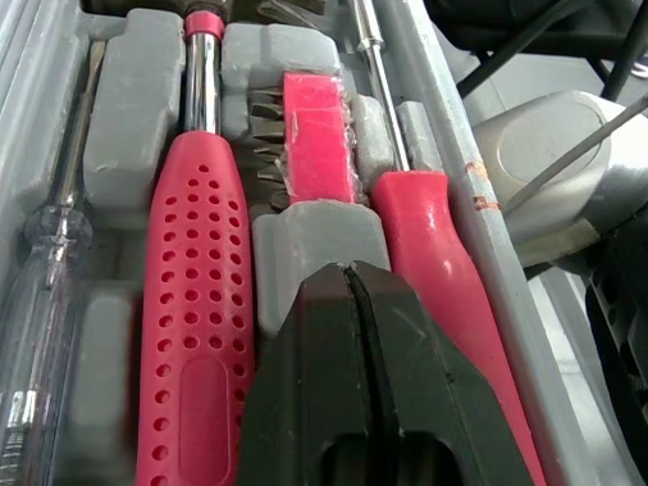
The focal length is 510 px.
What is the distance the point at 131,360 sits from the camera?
0.303 feet

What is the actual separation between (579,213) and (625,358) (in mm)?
80

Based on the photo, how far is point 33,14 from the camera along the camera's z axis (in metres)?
0.13

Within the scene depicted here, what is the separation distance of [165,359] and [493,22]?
2.747 ft

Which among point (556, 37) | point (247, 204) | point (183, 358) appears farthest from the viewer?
point (556, 37)

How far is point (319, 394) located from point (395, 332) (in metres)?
0.01

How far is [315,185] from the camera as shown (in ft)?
0.38

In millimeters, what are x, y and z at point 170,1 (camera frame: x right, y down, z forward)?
(-47, -74, 150)

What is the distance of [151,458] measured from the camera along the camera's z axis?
0.08 metres

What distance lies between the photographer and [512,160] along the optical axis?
264mm

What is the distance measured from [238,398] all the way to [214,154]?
5.4 centimetres

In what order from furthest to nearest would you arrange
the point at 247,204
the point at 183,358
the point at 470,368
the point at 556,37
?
1. the point at 556,37
2. the point at 247,204
3. the point at 183,358
4. the point at 470,368

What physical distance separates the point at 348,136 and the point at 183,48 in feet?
0.18

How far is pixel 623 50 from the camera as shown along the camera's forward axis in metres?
0.82

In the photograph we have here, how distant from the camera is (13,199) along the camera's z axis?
101 millimetres

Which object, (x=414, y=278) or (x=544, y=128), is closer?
(x=414, y=278)

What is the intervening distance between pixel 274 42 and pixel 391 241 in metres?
0.07

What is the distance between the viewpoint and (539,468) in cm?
9.2

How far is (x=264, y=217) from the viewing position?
0.346 ft

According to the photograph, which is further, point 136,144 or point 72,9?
point 72,9

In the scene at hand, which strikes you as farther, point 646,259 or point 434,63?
point 646,259

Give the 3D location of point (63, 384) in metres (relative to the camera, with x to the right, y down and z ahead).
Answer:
(-0.047, 0.025, 0.089)

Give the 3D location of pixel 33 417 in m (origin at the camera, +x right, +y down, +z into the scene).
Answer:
(-0.050, 0.030, 0.085)
